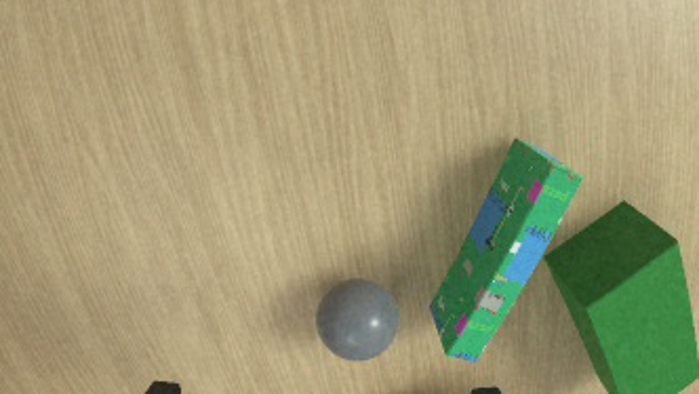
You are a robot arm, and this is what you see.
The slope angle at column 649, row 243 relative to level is 90 deg.
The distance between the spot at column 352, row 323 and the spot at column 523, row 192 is 10 cm.
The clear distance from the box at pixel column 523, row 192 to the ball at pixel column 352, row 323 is 2 cm.
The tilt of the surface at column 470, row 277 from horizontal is 90 deg.
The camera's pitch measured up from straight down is 22 deg.
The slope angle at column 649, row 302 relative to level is 0 deg.
